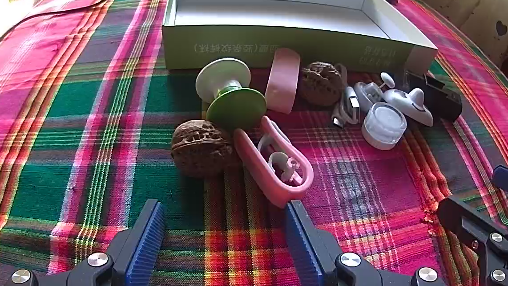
[INFO] gripper opening for the walnut at x=200, y=148 (millimetres): 30
[INFO] range the pink clip at x=280, y=166 to the walnut at x=200, y=148 (millimetres): 39
[INFO] the walnut at x=200, y=148 depth from viewpoint (millimetres): 124
